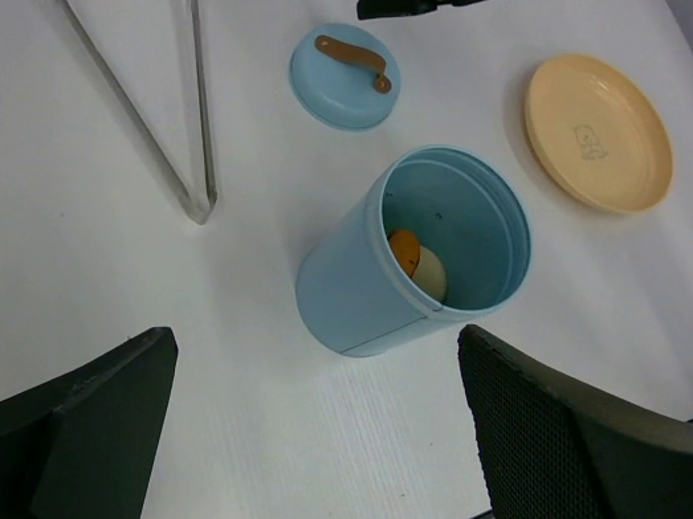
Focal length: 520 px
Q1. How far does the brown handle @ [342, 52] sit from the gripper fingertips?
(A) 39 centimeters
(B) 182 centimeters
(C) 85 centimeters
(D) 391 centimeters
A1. (A)

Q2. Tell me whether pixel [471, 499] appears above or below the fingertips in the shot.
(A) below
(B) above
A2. (A)

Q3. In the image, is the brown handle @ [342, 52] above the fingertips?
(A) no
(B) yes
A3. (B)

